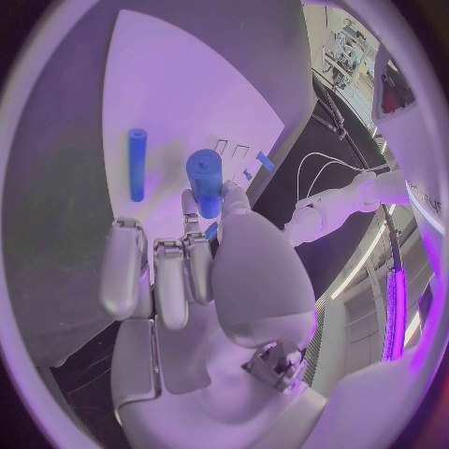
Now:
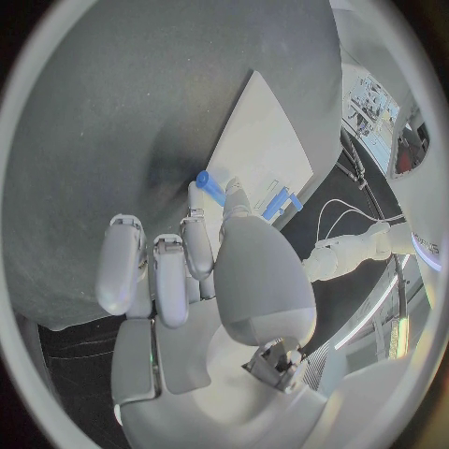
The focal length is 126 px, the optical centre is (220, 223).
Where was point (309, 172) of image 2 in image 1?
[277, 126]
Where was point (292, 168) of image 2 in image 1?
[250, 123]
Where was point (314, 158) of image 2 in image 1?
[281, 108]
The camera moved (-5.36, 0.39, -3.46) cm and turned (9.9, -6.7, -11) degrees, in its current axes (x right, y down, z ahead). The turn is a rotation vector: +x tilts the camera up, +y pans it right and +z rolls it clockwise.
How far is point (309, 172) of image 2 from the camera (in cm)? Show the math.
Match in image 1: (277, 126)
Lens distortion: too large to triangulate
Depth ≈ 30.1 cm
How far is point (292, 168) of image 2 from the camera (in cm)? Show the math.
Match in image 1: (250, 123)
Lens distortion: too large to triangulate
Depth ≈ 21.7 cm
